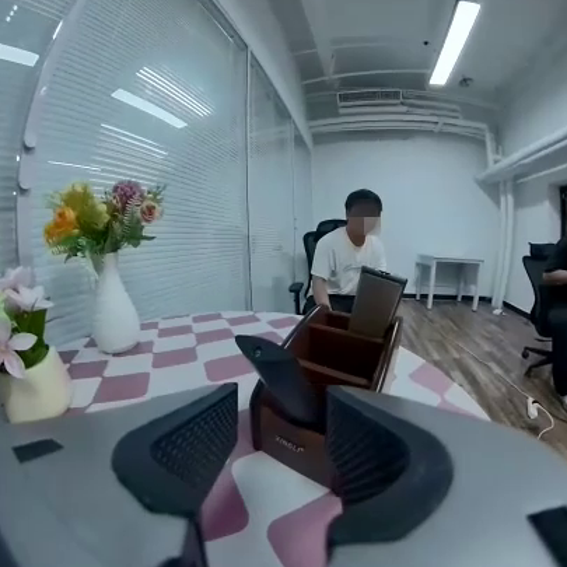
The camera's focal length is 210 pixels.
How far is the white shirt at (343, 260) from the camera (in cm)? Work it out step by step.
Actual size ≈ 41.3 cm
Edges: (322, 278), (374, 235)
Size in the image = sqrt((374 - 322)^2 + (278 - 235)^2) = 67 px
Distance = focal length * actual size / size in the image = 210 * 41.3 / 67 = 129.4 cm
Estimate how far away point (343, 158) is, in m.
2.965
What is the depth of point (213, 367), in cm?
33.5
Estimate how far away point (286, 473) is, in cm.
15.2
